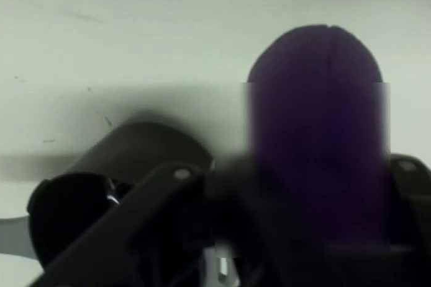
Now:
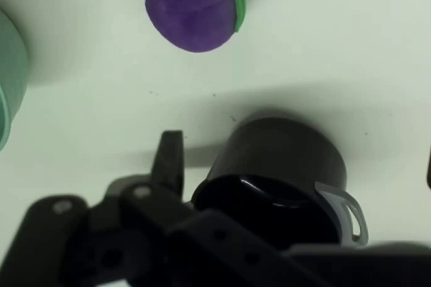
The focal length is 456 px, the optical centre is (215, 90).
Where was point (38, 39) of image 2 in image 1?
out of view
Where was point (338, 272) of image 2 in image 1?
on the gripper
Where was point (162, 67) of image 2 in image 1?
[31, 46]
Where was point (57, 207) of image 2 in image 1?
on the gripper
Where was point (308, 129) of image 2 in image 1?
[191, 142]
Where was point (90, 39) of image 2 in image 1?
out of view
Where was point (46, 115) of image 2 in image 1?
out of view
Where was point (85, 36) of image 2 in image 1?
out of view
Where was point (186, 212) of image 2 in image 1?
on the gripper
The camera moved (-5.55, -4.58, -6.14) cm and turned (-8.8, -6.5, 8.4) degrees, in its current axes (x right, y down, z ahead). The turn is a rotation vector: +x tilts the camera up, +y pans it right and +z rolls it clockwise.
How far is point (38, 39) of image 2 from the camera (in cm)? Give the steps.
Same point in image 1: out of view, so can't triangulate
Estimated depth ≈ 41.6 cm
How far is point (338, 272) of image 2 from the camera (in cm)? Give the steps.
Same point in image 1: it moves with the camera, so can't triangulate
Estimated depth ≈ 9.0 cm
